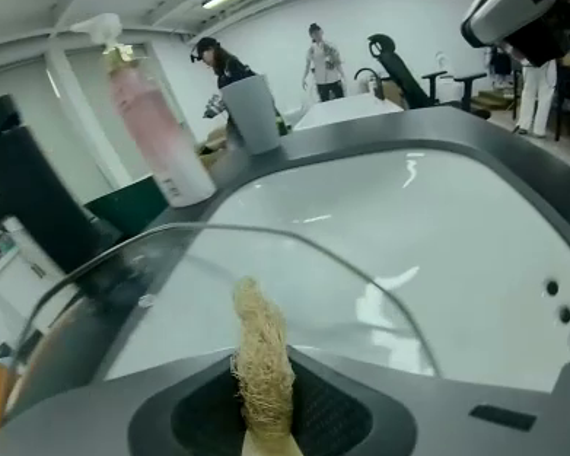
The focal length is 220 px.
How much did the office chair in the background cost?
The photo can't show what the chair cost, so I can't tell.

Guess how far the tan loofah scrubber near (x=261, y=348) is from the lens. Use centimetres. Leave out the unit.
7.8

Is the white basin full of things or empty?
The basin looks empty of objects, with only shiny reflections showing on its surface.

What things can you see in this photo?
There is a tan fibrous scrubber, a white basin with a dark grey rim, a pink and white bottle, a grey cup, an office chair and some people in the background.

